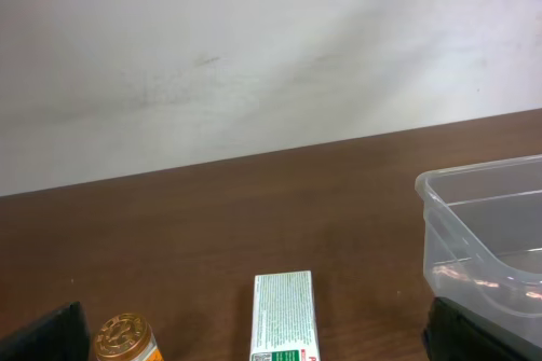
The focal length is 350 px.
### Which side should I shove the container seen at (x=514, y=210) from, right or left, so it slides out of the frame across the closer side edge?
Left

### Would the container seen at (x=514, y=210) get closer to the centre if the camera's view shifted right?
Yes

